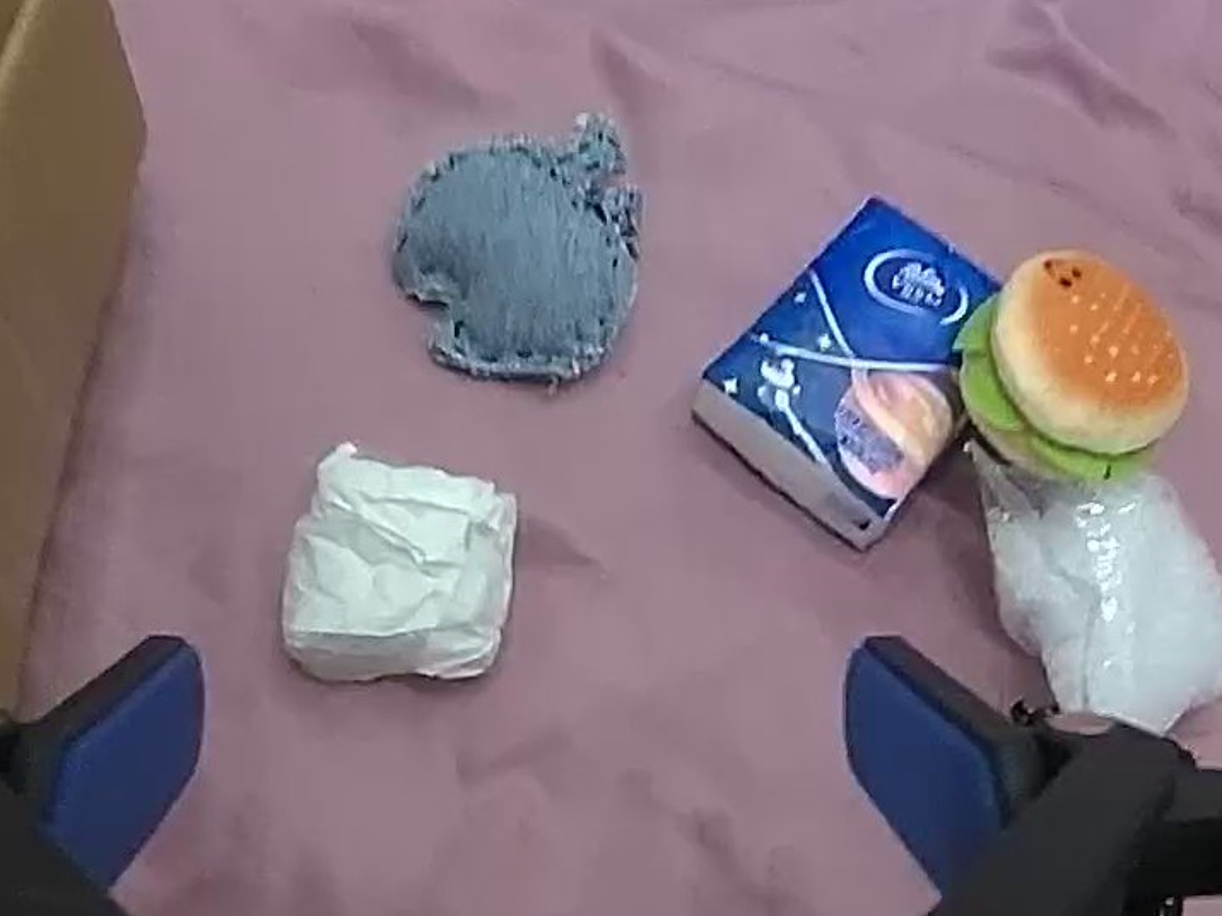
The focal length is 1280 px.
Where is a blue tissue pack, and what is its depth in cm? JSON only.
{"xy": [845, 393], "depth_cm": 27.6}
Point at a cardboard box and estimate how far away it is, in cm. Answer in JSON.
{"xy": [0, 310], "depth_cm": 21.5}
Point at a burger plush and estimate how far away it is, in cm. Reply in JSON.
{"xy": [1079, 361], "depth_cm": 25.1}
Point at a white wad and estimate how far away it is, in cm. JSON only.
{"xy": [397, 569], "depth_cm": 24.3}
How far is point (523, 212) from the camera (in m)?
0.297
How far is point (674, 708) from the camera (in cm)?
25.7
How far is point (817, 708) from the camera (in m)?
0.259
